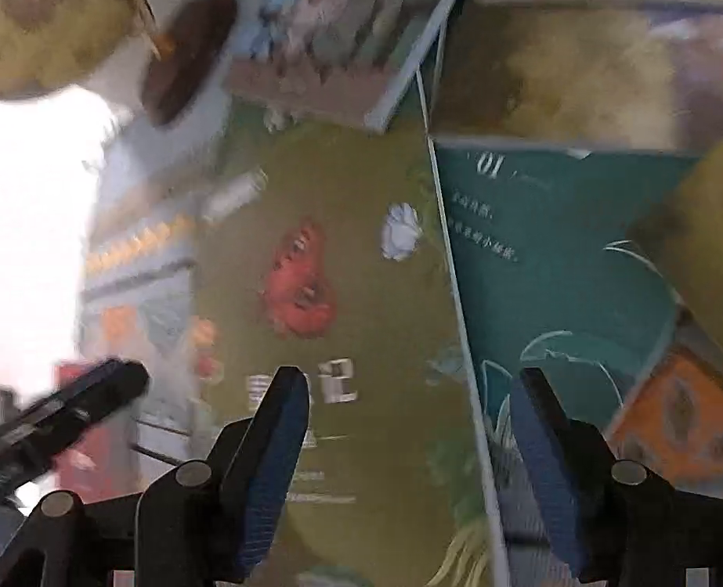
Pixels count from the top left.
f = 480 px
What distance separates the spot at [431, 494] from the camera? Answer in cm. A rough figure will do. ~15cm.
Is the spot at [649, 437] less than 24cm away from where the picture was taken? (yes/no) Yes.
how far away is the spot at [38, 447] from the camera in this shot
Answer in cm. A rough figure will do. ~16cm.
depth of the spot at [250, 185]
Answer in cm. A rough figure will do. ~24cm.
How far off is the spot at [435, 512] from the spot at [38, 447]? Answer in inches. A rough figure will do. ~6in.
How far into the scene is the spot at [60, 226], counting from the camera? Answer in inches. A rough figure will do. ~58in.
